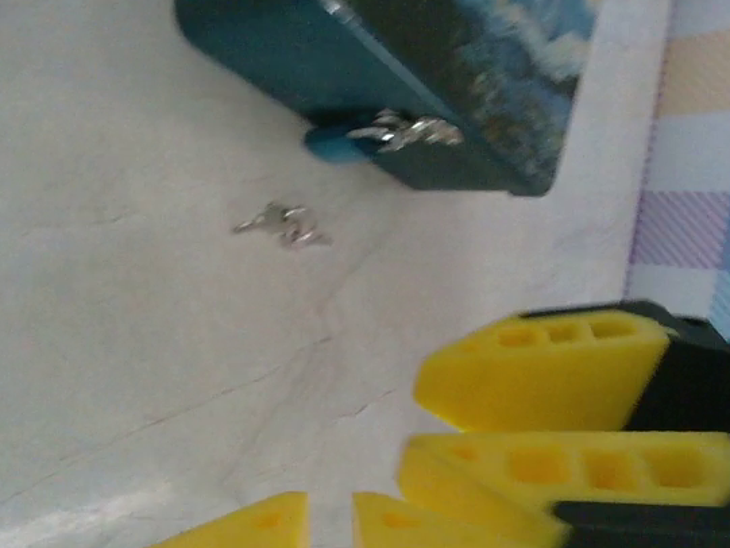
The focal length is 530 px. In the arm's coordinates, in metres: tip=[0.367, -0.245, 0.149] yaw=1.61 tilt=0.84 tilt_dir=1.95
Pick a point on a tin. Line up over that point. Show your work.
Tin: pixel (309, 49)
Spot straight below the gripper: (57, 373)
Gap right in the image ≈ 0.068 m
Gap up in the image ≈ 0.103 m
Image right, in the arm's axes = (cos(yaw), sin(yaw)) = (cos(1.61), sin(1.61)) = (-0.039, 0.999)
Image up, in the arm's axes = (-sin(yaw), cos(yaw)) = (-0.999, -0.039)
Move = gap right × image right + gap up × image up = 0.068 × (-0.039, 0.999) + 0.103 × (-0.999, -0.039) = (-0.106, 0.064) m
New position = tip + move = (0.367, -0.245) + (-0.106, 0.064) = (0.261, -0.181) m
Length of the move = √((-0.106)² + 0.064²) = 0.124 m
Lined up to begin with (within 0.02 m)? 0.124 ≥ 0.02, so no
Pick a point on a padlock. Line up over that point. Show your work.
Padlock: pixel (342, 139)
Spot straight below the gripper: (57, 373)
Gap right in the image ≈ 0.114 m
Gap up in the image ≈ 0.083 m
Image right, in the arm's axes = (cos(yaw), sin(yaw)) = (cos(1.61), sin(1.61)) = (-0.039, 0.999)
Image up, in the arm's axes = (-sin(yaw), cos(yaw)) = (-0.999, -0.039)
Move = gap right × image right + gap up × image up = 0.114 × (-0.039, 0.999) + 0.083 × (-0.999, -0.039) = (-0.087, 0.111) m
New position = tip + move = (0.367, -0.245) + (-0.087, 0.111) = (0.280, -0.134) m
Length of the move = √((-0.087)² + 0.111²) = 0.141 m
Lined up to begin with (within 0.02 m)? 0.141 ≥ 0.02, so no
